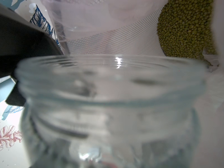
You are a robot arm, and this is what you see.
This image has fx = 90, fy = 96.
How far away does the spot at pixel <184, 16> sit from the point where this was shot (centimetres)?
Depth: 18.9 centimetres.

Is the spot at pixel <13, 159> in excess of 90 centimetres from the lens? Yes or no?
No

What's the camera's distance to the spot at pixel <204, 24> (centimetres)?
It's 18.1 centimetres away.

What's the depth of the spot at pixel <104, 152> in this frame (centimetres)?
About 18.3 centimetres.

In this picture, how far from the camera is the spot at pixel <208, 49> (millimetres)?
Its depth is about 201 millimetres.

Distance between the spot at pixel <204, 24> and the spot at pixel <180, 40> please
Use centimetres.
Somewhere around 4.9 centimetres.

